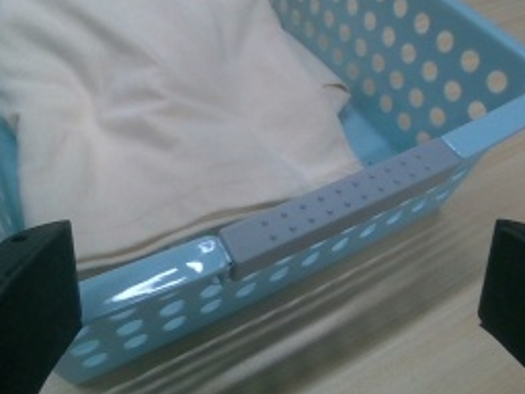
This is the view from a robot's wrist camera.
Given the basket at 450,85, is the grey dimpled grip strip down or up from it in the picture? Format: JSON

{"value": "down"}

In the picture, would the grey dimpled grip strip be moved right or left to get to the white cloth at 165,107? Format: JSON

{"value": "left"}

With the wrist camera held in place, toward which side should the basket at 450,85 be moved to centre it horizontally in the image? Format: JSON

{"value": "left"}

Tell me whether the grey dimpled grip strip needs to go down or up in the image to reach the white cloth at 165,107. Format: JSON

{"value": "up"}

